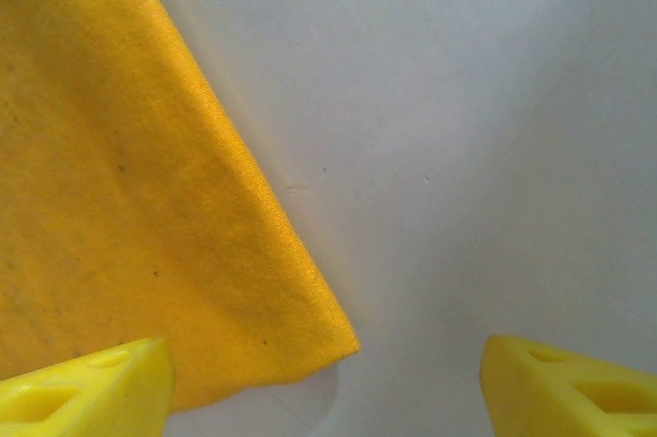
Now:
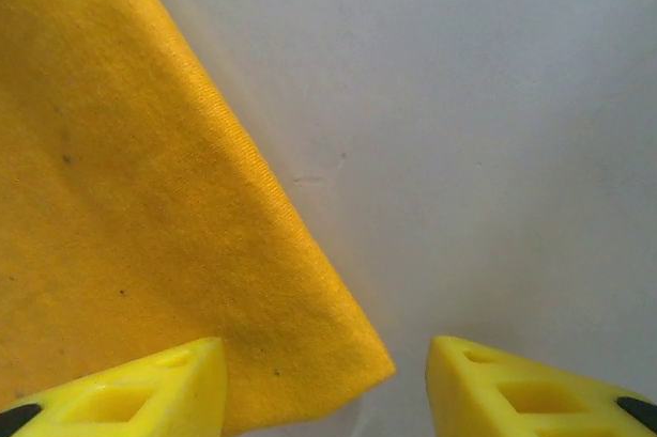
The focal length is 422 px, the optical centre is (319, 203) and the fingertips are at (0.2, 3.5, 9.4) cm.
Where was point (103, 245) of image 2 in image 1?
[143, 235]
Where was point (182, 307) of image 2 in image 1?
[198, 286]
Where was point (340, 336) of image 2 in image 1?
[313, 315]
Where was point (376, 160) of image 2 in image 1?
[349, 174]
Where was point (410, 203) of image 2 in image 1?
[375, 208]
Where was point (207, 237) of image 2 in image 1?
[216, 231]
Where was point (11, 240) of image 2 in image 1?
[79, 229]
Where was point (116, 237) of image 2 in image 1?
[152, 229]
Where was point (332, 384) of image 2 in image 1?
[306, 353]
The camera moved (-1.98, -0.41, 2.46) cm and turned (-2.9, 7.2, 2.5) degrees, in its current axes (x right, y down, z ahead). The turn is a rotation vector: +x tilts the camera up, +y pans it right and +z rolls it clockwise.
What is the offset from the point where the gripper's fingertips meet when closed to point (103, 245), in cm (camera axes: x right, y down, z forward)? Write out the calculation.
Same point in image 1: (143, 235)
Lens distortion: small
With the camera's turn undone = (143, 235) rotated by (2.9, -7.2, -2.5) degrees = (79, 224)
Parallax in x = 79 − 103 = -24 px
Pixels from centre = 79 − 319 = -240 px
Depth = (focal length × move right − pixels from centre × move ahead) / parallax = (422 × (-1.98) − (-240) × 2.46) / (-24) = (-835.56 − (-590.4)) / (-24) = -245.16 / (-24) = 10.2 cm
Right of the camera = (x − centre x) × depth / focal length = (103 − 319) × 10.2 / 422 = -5.2 cm
Down from the camera = (y − centre y) × depth / focal length = (245 − 203) × 10.2 / 422 = 1.0 cm
From the fingertips = (right, down, depth) − fingertips = (-5.2, 1.0, 10.2) − (0.2, 3.5, 9.4) = (-5.4, -2.5, 0.8) cm
Would the fingertips close on that exact spot? no
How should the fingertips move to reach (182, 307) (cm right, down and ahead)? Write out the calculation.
Same point in image 1: (198, 286)
Lens distortion: small
With the camera's turn undone = (198, 286) rotated by (2.9, -7.2, -2.5) degrees = (143, 274)
Parallax in x = 143 − 182 = -39 px
Pixels from centre = 143 − 319 = -176 px
Depth = (focal length × move right − pixels from centre × move ahead) / parallax = (422 × (-1.98) − (-176) × 2.46) / (-39) = (-835.56 − (-432.96)) / (-39) = -402.6 / (-39) = 10.3 cm
Right of the camera = (x − centre x) × depth / focal length = (182 − 319) × 10.3 / 422 = -3.3 cm
Down from the camera = (y − centre y) × depth / focal length = (307 − 203) × 10.3 / 422 = 2.5 cm
From the fingertips = (right, down, depth) − fingertips = (-3.3, 2.5, 10.3) − (0.2, 3.5, 9.4) = (-3.5, -1.0, 0.9) cm
Would the fingertips close on that exact spot? maybe
